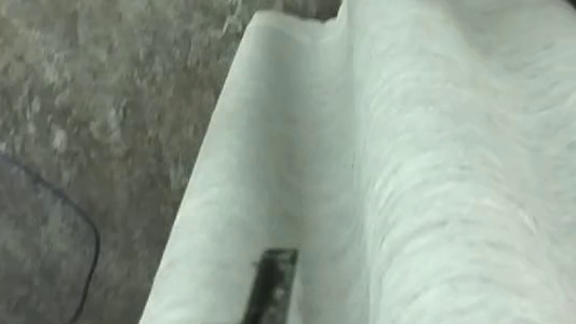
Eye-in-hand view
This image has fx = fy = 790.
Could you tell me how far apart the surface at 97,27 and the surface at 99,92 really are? About 135 millimetres
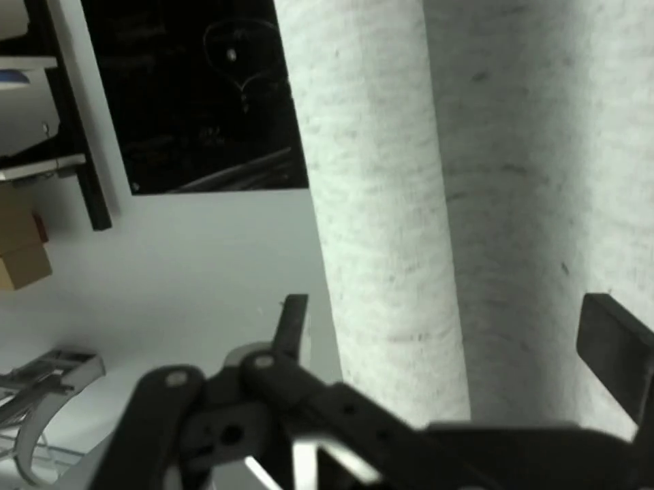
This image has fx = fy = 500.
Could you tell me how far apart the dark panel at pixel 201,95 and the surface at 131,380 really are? About 1294 millimetres
